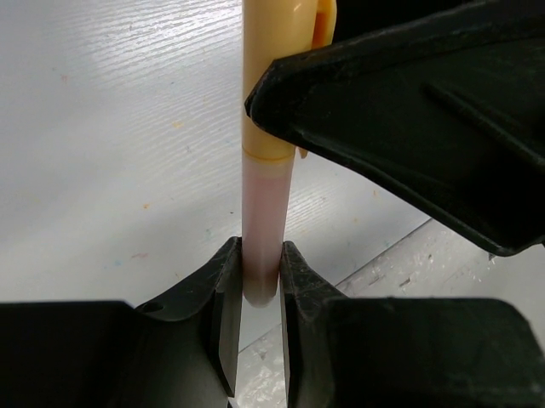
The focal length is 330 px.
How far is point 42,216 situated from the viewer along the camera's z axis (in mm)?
227

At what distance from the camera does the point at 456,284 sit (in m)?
0.435

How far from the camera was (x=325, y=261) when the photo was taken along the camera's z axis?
0.341 meters

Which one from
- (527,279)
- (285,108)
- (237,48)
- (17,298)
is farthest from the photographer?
(527,279)

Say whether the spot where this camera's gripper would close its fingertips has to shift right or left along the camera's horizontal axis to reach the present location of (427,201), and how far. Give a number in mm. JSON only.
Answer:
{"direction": "right", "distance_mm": 44}

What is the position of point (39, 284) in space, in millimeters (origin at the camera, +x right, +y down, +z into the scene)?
(-165, 53, 231)

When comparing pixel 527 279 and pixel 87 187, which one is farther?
pixel 527 279

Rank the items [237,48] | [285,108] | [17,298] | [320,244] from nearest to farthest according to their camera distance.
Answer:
[285,108] → [17,298] → [237,48] → [320,244]

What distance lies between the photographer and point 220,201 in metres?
0.284

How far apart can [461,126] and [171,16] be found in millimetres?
249

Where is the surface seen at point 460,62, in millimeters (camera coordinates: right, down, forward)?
(35, -28, 63)

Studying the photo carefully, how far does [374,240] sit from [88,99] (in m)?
0.299

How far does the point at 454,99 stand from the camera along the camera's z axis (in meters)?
0.067

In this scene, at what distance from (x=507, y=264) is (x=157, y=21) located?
1.780 ft

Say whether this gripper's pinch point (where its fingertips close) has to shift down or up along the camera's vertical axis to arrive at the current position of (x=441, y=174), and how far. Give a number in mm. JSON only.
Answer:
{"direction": "up", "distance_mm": 25}

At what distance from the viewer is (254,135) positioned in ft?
0.268

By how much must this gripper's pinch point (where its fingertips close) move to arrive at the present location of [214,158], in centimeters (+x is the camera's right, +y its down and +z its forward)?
(-4.5, -5.8, 12.7)

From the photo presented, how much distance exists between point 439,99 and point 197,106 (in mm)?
228

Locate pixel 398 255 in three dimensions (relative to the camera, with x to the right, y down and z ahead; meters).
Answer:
(0.142, 0.054, 0.384)

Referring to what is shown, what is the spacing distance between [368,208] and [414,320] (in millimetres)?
337

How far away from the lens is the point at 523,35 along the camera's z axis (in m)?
0.060

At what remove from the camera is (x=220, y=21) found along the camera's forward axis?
26.6 centimetres

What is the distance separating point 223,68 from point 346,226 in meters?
0.193

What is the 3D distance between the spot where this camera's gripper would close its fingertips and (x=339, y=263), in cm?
21.7

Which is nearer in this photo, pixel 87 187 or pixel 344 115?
pixel 344 115

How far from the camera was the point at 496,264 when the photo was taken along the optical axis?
474mm

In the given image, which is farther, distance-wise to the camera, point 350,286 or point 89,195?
point 350,286
